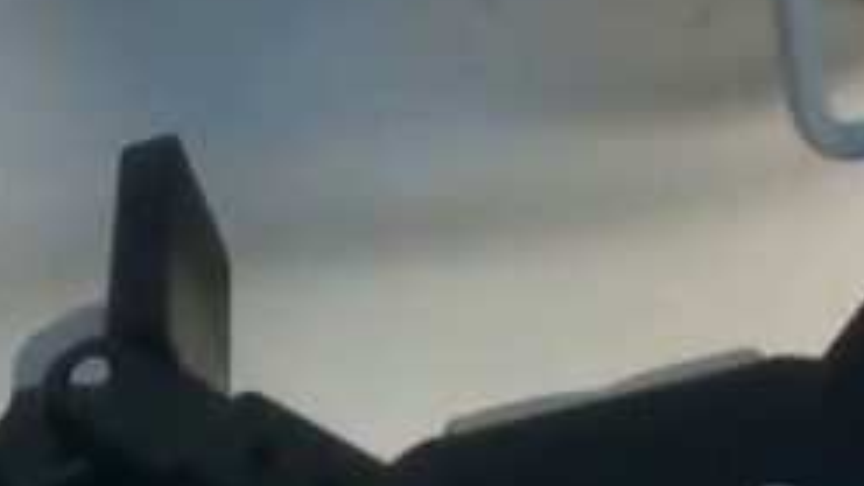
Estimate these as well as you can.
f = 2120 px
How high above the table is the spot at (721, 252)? 0 millimeters
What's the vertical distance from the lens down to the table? 452 millimeters
